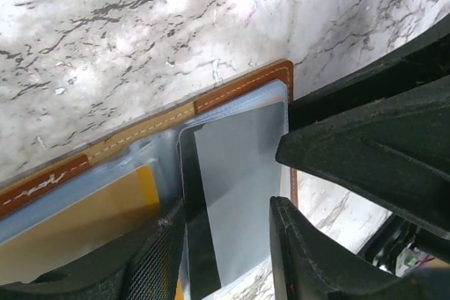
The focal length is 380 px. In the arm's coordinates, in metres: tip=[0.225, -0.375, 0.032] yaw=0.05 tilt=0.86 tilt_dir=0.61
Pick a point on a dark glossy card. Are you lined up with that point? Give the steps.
Dark glossy card: at (239, 179)
Going straight down, the gripper lands at: (203, 190)
Offset right in the image ≈ 0.020 m
Offset up in the image ≈ -0.002 m
Image right, in the arm's axes = (cos(yaw), sin(yaw)) = (cos(0.05), sin(0.05)) = (0.999, 0.050)
Image up, in the arm's axes = (-sin(yaw), cos(yaw)) = (-0.050, 0.999)
Move = offset right · image right + offset up · image up = 0.020 · (0.999, 0.050) + (-0.002) · (-0.050, 0.999) = (0.020, -0.001) m
Goal = tip + move = (0.225, -0.375) + (0.020, -0.001) = (0.245, -0.376) m
Length of the move = √(0.020² + (-0.001)²) = 0.02002 m
Lined up (within 0.02 m)? 0.02002 ≥ 0.02, so no
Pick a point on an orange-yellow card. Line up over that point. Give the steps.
Orange-yellow card: at (72, 228)
Going straight down, the gripper lands at: (203, 190)
Offset right in the image ≈ -0.053 m
Offset up in the image ≈ 0.007 m (measured parallel to the ground, though from here the point appears below the landing spot)
Image right, in the arm's axes = (cos(yaw), sin(yaw)) = (cos(0.05), sin(0.05)) = (0.999, 0.050)
Image up, in the arm's axes = (-sin(yaw), cos(yaw)) = (-0.050, 0.999)
Move = offset right · image right + offset up · image up = -0.053 · (0.999, 0.050) + 0.007 · (-0.050, 0.999) = (-0.053, 0.004) m
Goal = tip + move = (0.225, -0.375) + (-0.053, 0.004) = (0.172, -0.371) m
Length of the move = √((-0.053)² + 0.004²) = 0.053 m
Lined up before moving (within 0.02 m)? 0.053 ≥ 0.02, so no
